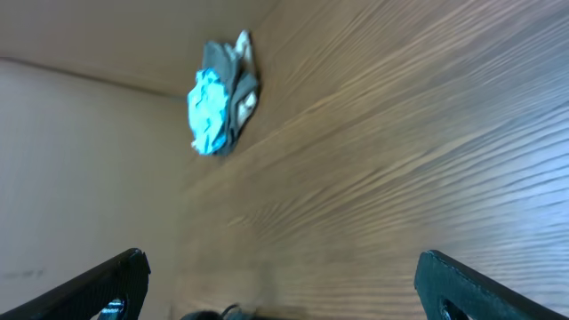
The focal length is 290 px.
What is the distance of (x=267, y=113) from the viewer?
683 millimetres

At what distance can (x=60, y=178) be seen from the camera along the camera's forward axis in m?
0.837

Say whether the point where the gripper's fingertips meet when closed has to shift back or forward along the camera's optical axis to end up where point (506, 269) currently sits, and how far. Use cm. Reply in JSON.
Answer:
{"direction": "forward", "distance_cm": 16.8}

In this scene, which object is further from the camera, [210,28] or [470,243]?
[210,28]

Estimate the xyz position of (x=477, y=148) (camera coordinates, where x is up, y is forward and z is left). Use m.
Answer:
(0.011, 0.303, -0.207)

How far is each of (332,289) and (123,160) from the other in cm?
82.8

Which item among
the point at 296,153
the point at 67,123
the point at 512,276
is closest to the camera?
the point at 512,276

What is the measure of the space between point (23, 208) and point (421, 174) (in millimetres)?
970

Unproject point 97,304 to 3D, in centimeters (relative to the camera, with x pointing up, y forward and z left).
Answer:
(-3.6, 7.0, 4.5)

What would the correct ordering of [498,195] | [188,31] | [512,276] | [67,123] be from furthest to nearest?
[67,123] > [188,31] > [498,195] > [512,276]

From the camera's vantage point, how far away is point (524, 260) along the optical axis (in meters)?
0.254

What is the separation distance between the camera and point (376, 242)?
37.8 centimetres

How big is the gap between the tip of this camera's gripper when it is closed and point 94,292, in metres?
0.052

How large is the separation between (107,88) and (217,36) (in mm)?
456

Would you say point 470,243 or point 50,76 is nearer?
point 470,243

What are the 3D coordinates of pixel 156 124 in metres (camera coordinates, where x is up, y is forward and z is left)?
(0.125, 1.058, 0.460)

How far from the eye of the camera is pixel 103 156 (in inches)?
36.36

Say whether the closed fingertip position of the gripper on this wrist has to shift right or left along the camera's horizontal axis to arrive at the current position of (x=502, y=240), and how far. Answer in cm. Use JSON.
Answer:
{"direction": "right", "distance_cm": 20.8}

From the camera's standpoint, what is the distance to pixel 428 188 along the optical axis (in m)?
0.336

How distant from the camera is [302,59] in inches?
23.92

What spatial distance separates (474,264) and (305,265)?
25.5cm

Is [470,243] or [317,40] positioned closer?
[470,243]

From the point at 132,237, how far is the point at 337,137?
2.511 feet

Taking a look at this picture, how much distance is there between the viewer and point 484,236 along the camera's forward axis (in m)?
0.281

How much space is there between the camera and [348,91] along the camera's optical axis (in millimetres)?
478

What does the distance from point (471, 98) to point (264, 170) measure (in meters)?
0.416

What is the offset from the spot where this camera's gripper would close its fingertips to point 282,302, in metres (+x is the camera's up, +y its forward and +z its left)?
(-0.216, 0.406, -0.001)
